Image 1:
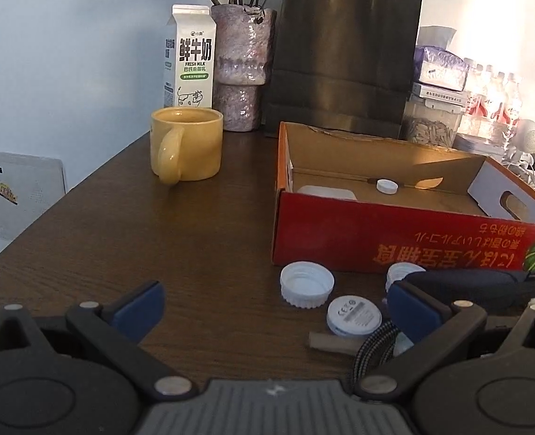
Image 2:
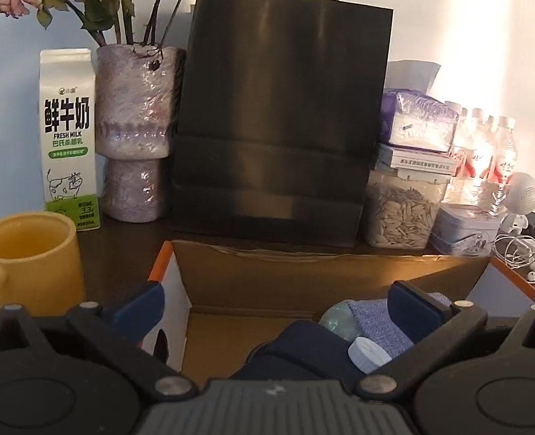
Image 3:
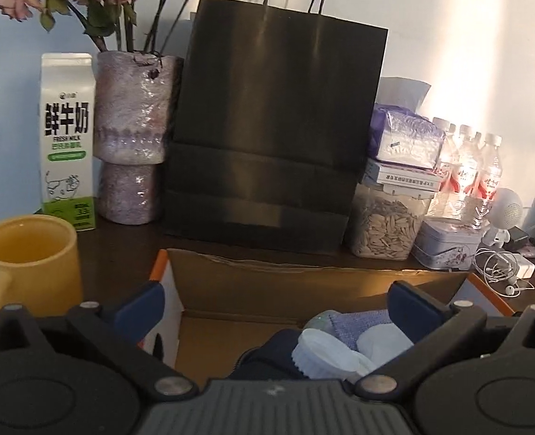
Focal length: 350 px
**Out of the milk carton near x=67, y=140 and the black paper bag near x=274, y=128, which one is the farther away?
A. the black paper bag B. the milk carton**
A

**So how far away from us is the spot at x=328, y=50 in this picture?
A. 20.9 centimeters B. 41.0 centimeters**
B

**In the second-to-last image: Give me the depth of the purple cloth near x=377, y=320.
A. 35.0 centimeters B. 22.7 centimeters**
B

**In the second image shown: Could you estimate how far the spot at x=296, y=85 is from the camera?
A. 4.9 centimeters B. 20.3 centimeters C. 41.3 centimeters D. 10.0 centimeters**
C

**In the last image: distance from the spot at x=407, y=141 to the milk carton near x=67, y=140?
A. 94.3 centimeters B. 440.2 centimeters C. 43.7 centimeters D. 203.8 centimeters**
C

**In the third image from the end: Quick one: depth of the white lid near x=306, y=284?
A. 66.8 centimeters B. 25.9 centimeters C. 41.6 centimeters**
B

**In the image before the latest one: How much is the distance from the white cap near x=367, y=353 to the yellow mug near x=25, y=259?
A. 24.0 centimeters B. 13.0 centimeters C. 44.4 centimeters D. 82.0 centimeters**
A

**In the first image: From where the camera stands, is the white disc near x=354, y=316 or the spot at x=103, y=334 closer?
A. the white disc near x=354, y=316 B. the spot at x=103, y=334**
B

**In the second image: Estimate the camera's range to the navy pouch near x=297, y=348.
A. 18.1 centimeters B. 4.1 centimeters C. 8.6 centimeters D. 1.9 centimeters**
A

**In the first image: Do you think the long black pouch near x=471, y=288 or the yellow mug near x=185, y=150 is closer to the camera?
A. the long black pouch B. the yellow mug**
A

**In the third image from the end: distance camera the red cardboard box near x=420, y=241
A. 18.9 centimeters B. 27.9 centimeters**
B

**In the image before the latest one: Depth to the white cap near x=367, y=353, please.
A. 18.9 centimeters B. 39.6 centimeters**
A

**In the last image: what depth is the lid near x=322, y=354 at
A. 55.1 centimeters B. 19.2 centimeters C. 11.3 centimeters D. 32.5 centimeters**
B

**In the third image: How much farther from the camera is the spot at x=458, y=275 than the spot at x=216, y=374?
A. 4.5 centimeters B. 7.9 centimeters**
B

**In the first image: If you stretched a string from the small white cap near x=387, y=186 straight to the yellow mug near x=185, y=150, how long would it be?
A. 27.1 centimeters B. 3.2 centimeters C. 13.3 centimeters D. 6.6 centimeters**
A

